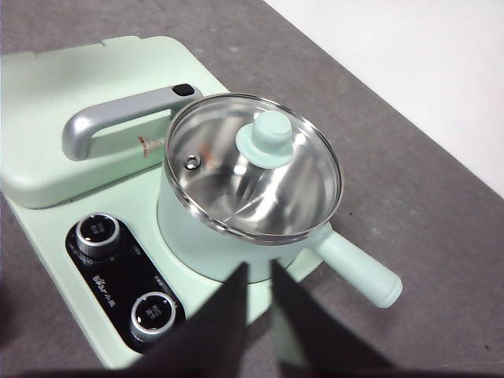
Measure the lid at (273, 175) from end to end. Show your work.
True size ≈ 15.2 cm
Opposite edges: (167, 139), (339, 198)
Size in the image = √((339 − 167)² + (198 − 139)²) = 182 px
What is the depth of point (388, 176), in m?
0.567
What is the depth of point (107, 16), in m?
0.606
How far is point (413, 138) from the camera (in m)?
0.650
